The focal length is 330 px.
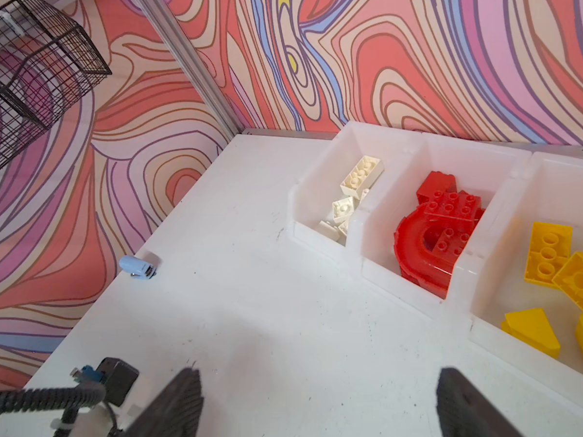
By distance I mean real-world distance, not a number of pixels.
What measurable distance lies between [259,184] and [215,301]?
22.7 cm

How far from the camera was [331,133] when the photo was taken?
66.5 cm

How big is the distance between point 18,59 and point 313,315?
0.58 m

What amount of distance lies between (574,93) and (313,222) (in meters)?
0.36

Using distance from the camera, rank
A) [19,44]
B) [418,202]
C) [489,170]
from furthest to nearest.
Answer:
[19,44] → [418,202] → [489,170]

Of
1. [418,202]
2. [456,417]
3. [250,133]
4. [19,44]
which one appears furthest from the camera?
[250,133]

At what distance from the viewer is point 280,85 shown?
2.149ft

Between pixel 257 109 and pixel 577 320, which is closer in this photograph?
pixel 577 320

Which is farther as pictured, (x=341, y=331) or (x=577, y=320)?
(x=341, y=331)

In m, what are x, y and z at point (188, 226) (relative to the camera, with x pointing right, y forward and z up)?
(-0.199, 0.659, -0.013)

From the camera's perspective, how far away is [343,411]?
0.33 m

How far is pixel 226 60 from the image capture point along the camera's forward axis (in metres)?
0.70

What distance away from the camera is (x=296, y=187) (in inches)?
17.84

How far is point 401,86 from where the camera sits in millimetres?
488

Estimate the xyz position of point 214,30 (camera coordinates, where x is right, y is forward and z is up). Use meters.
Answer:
(-0.151, 0.650, 0.352)

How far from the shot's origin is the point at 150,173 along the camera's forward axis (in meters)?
0.74

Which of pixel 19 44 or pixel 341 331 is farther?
pixel 19 44

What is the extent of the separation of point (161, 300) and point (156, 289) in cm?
3.0

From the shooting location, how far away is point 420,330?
1.113ft

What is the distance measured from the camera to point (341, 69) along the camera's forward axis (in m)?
0.54

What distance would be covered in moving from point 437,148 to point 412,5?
0.586 feet

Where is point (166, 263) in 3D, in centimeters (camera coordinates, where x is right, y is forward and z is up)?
(-22.3, 61.7, -7.5)

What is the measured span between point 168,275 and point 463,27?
569 millimetres
